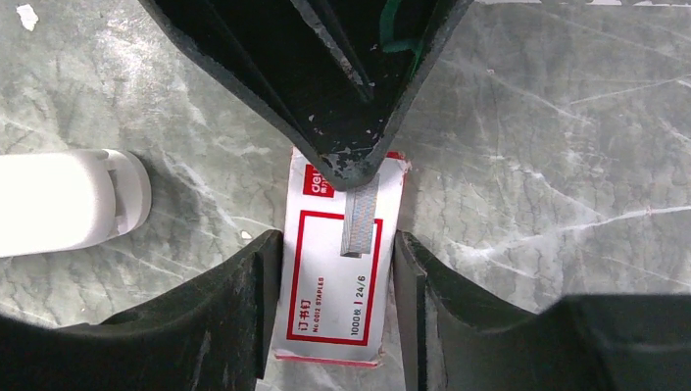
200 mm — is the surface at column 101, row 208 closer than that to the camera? yes
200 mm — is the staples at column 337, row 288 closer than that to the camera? yes
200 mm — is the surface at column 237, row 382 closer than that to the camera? yes
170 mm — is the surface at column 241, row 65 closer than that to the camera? yes
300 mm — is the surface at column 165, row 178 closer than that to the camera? yes
